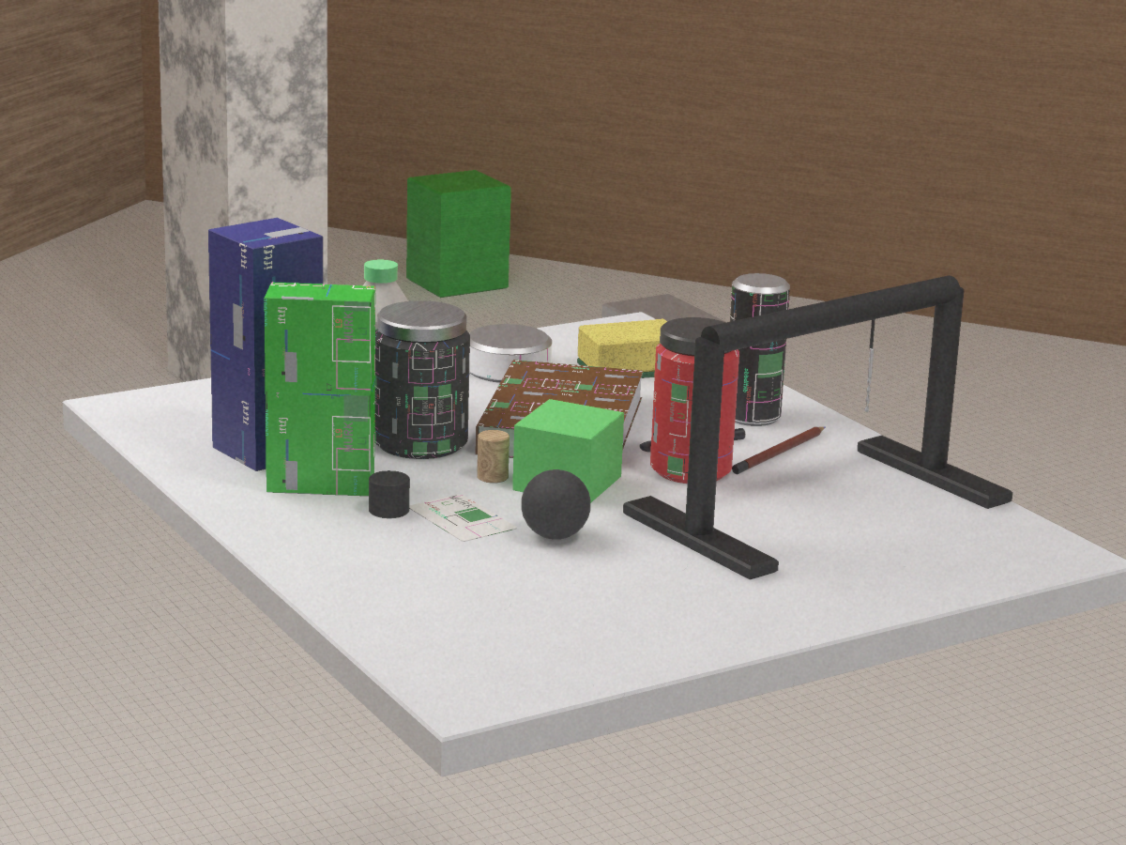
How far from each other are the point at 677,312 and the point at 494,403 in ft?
7.856

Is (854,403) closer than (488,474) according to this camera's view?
No

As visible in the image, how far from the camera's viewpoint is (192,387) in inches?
86.68

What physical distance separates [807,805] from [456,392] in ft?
4.271

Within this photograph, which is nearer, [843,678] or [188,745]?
[188,745]

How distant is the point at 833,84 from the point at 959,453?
42.81 inches

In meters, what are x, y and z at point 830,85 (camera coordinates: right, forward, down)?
(0.592, 5.136, -0.743)

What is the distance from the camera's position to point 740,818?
10.175ft

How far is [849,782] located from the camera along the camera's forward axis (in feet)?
10.507

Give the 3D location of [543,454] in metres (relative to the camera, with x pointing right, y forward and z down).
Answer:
(-0.016, 1.962, 0.027)

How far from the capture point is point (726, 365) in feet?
6.491

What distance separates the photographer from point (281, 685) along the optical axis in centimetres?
341.7

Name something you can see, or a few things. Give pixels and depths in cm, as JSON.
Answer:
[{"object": "jar", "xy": [421, 379], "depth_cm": 201.5}, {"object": "card", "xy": [462, 517], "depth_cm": 192.4}]

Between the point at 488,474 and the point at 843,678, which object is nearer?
the point at 488,474

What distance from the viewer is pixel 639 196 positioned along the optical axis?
212.38 inches

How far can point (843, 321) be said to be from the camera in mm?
1903

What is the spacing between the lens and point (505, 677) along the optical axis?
65.13 inches

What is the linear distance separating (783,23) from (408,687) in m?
3.706
